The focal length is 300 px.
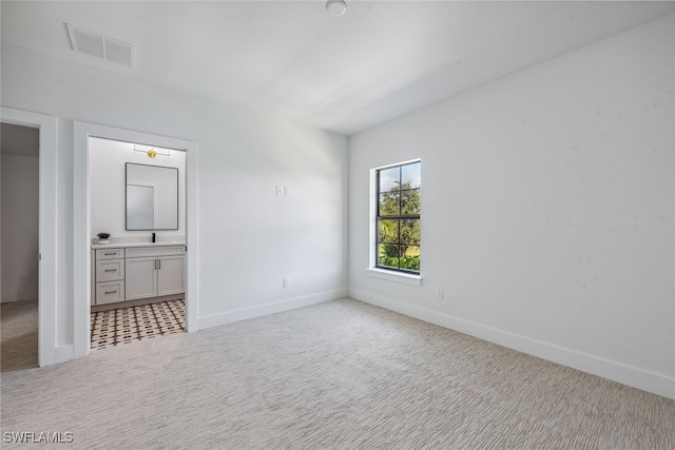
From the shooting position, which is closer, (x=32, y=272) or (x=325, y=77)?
(x=325, y=77)

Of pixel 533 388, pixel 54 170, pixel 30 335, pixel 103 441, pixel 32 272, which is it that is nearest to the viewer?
pixel 103 441

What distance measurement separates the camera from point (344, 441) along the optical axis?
65.5 inches

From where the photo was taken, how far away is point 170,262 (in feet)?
15.2

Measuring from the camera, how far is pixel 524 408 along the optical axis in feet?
6.39

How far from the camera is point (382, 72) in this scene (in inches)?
113

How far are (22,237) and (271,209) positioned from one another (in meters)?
4.34

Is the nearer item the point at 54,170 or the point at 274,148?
the point at 54,170

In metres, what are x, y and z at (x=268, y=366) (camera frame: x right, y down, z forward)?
(-0.58, 1.19, 2.53)

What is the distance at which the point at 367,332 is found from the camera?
3275 mm

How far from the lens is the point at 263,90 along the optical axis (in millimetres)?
3250

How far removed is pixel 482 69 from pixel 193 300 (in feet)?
12.4

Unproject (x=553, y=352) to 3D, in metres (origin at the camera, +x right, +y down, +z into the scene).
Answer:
(1.87, 1.11, 2.61)

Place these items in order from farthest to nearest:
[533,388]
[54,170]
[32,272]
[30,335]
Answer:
1. [32,272]
2. [30,335]
3. [54,170]
4. [533,388]

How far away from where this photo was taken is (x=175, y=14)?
210 cm

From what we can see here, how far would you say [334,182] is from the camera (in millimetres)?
4664

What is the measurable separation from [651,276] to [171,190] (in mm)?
5959

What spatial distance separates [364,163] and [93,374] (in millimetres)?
3825

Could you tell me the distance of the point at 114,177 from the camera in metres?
4.68

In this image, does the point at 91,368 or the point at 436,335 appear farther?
the point at 436,335

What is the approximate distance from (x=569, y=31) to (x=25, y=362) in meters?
5.15

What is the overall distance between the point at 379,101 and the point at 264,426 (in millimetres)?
3287

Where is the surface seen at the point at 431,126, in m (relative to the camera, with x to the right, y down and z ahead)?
(1.13, -1.17, 3.59)
